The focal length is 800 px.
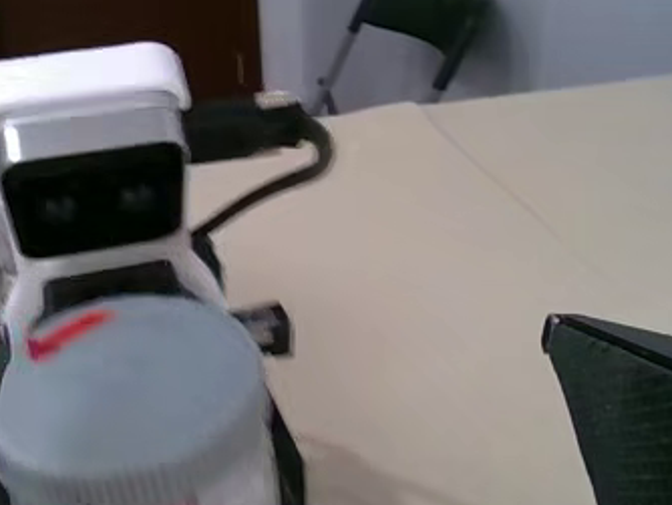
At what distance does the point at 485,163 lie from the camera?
67.5cm

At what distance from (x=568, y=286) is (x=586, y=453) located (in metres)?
0.428

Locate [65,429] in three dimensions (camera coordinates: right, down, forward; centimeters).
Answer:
(-4.3, 2.8, 12.2)

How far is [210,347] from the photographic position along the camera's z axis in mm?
138

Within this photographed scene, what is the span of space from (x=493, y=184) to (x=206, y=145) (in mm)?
469

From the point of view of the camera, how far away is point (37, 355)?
0.137 meters

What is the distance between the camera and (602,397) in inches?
3.70

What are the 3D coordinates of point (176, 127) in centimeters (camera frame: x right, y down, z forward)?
(-3.5, -2.8, 17.2)

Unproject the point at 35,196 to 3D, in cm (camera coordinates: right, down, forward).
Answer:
(-6.7, -1.3, 16.9)

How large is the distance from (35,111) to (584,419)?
123 mm

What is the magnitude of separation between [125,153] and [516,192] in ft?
1.623

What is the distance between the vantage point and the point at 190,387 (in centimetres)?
13.0

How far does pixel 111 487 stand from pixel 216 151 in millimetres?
102

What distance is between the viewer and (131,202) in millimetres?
184

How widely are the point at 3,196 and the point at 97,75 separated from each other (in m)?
0.034

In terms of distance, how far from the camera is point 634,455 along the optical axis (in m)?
0.088

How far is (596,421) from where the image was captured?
95 mm

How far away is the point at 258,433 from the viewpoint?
131 mm
